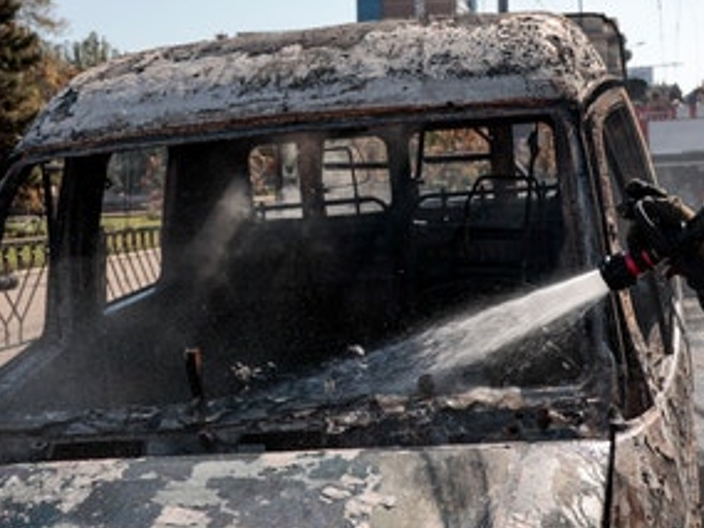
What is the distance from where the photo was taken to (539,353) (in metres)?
2.85

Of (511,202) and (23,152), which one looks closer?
(23,152)

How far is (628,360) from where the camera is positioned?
257cm

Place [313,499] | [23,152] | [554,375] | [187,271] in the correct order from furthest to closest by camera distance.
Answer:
[187,271]
[23,152]
[554,375]
[313,499]

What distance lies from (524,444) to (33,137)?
162cm

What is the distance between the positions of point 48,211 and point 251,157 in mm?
702

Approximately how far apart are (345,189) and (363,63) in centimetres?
190

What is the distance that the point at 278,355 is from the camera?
159 inches

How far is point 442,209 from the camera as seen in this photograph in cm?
472

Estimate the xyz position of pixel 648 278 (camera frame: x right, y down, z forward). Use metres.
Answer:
(0.79, 0.04, 3.29)

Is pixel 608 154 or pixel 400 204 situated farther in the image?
pixel 400 204

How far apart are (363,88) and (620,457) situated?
118 centimetres

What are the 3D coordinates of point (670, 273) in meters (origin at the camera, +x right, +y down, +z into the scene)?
(0.64, 0.02, 2.45)

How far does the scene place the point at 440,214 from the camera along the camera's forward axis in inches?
185

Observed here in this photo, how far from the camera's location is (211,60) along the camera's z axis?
10.9ft

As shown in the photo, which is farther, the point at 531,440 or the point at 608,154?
the point at 608,154

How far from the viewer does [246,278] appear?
4280 millimetres

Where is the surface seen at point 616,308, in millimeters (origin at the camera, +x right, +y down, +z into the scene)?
(563, 95, 2624)

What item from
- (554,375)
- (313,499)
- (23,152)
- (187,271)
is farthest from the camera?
(187,271)

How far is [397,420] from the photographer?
2523mm

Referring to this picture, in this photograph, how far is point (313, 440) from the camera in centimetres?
251

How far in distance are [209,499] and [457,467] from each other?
1.49ft

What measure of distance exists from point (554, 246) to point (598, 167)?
1.10 m
